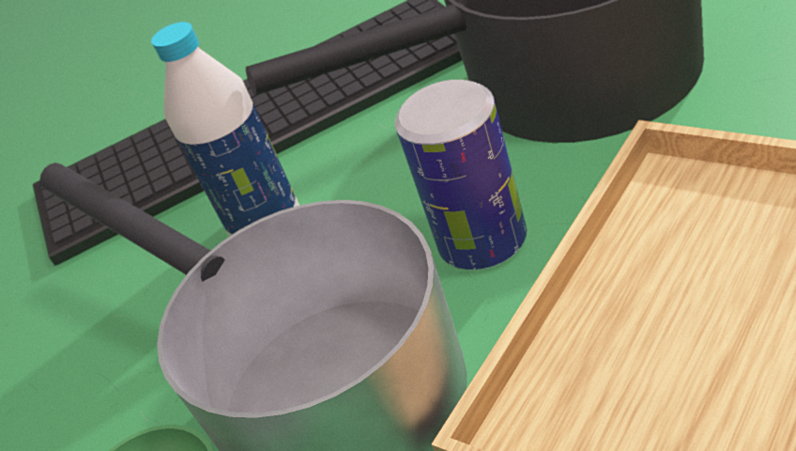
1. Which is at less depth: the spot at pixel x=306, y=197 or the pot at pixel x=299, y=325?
The pot at pixel x=299, y=325.
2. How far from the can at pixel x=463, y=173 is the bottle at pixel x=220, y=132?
190 millimeters.
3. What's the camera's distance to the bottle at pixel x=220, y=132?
677 millimeters.
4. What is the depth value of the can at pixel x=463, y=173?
599 millimeters.
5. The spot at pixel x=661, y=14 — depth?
677 millimeters.
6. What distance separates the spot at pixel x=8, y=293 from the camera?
798 millimeters.
